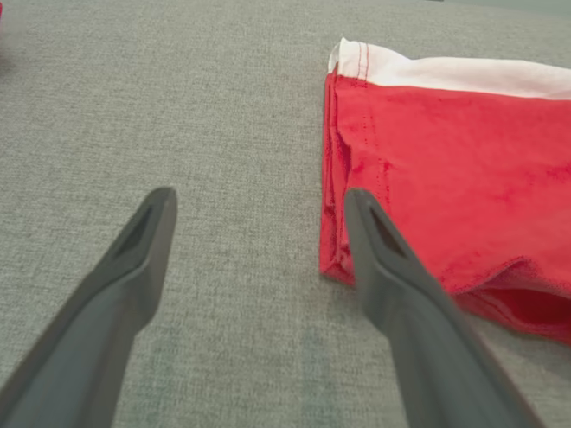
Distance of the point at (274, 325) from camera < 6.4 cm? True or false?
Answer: false
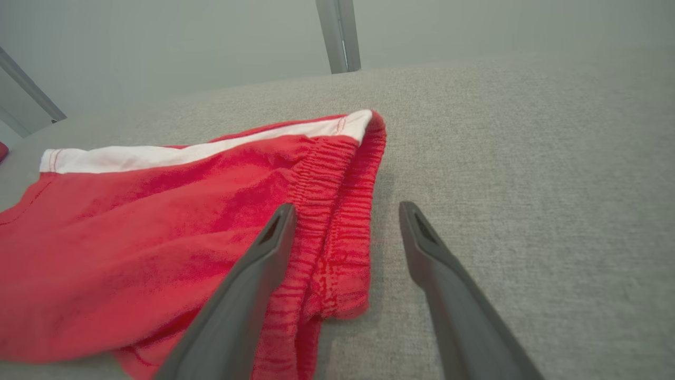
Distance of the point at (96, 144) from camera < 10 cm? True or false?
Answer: false
